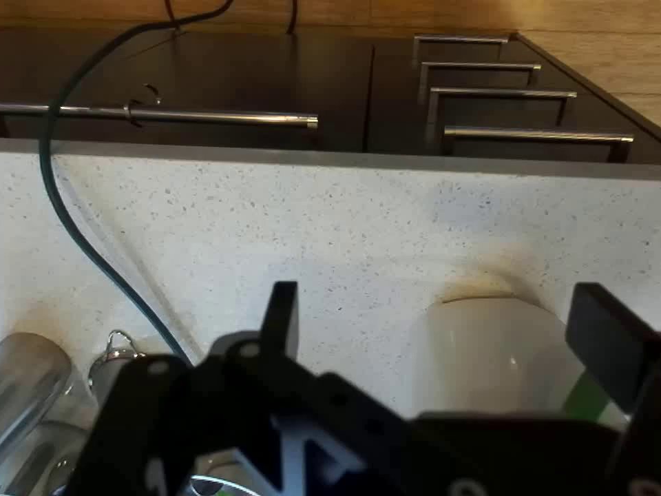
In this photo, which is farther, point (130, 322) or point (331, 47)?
point (331, 47)

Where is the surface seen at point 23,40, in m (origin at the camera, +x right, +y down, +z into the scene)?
(-0.543, -0.366, 0.903)

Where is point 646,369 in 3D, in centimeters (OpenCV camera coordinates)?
(7.6, 2.9, 12.1)

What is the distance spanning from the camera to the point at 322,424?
0.09m

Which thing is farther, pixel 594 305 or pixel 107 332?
pixel 107 332

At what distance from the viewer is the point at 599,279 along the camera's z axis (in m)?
0.45

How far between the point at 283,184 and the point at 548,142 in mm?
236

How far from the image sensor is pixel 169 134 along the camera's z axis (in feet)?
1.62

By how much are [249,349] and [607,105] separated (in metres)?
0.54

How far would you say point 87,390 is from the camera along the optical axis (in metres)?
0.58

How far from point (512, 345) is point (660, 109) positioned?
1156 millimetres

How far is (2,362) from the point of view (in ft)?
1.66

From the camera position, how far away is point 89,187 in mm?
443

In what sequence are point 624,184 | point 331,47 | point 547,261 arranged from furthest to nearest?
1. point 331,47
2. point 547,261
3. point 624,184

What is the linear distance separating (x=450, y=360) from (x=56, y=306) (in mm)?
395

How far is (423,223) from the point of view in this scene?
1.433ft

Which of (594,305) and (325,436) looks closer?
(325,436)

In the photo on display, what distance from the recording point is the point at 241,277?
482 millimetres

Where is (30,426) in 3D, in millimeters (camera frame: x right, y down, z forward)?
(-303, 180, 515)

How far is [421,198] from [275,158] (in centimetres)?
12.7

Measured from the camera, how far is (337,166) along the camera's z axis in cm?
41.6

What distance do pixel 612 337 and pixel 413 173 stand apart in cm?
29.2

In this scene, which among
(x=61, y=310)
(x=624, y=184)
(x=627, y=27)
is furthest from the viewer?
(x=627, y=27)
